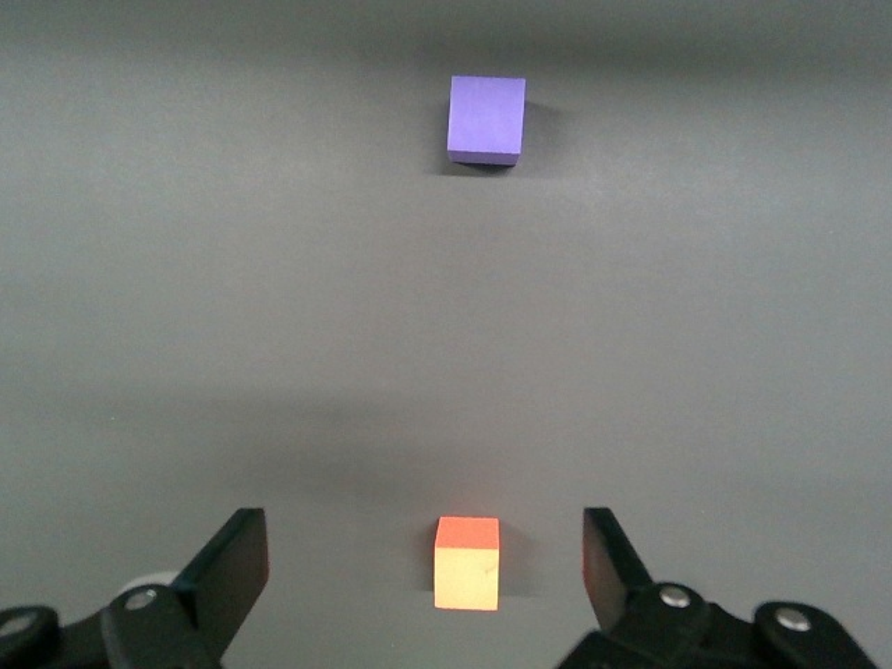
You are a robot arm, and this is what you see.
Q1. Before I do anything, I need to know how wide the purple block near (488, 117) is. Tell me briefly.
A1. The purple block near (488, 117) measures 62 mm across.

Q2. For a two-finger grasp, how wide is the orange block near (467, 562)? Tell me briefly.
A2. From the image, the width of the orange block near (467, 562) is estimated at 61 mm.

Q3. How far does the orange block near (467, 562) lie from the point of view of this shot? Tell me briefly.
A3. In camera coordinates, the orange block near (467, 562) has a depth of 500 mm.

